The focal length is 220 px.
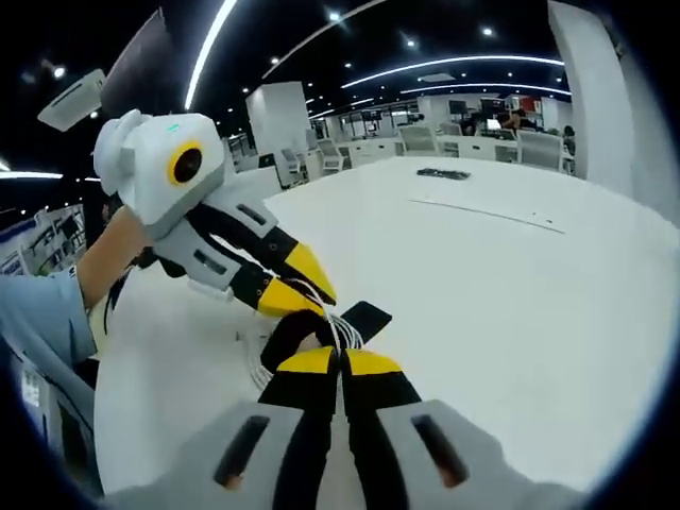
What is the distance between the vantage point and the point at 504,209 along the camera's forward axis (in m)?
0.293

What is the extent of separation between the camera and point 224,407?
119 millimetres

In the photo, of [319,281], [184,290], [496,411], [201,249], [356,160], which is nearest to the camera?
[496,411]

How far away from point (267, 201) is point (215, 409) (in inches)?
23.29

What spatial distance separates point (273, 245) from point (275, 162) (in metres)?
4.669

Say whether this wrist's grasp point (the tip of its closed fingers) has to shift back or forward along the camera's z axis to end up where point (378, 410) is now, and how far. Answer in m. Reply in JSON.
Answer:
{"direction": "back", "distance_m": 0.068}

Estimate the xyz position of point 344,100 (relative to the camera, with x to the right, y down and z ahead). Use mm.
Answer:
(159, -3999, 4889)

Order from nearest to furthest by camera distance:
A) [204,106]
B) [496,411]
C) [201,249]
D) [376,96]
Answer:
1. [496,411]
2. [201,249]
3. [204,106]
4. [376,96]

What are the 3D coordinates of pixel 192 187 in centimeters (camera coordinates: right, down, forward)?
(-8.7, -3.9, 10.9)

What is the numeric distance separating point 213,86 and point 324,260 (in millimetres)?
4986

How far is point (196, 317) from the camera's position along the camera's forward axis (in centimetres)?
21.1

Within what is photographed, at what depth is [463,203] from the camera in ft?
1.114

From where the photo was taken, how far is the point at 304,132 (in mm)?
4335

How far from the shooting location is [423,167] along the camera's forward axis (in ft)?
2.126

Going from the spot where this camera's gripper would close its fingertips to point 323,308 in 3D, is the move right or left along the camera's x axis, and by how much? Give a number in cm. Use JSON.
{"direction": "left", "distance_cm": 2.2}

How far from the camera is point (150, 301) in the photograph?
0.865 ft

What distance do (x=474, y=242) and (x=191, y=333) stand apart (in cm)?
33.4

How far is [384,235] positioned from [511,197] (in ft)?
0.987

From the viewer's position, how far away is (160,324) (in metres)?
0.206

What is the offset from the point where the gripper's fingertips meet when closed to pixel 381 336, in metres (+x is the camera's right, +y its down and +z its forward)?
(0.021, 0.006, 0.027)

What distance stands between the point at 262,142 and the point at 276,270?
497.5 cm

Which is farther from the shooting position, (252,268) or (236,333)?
(236,333)

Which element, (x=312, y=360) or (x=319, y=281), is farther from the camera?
(x=319, y=281)

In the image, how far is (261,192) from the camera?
200.1 centimetres

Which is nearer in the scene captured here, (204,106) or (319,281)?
(319,281)

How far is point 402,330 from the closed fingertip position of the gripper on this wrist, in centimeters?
4.6

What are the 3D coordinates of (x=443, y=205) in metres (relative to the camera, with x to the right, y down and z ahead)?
(0.178, -0.080, 0.345)
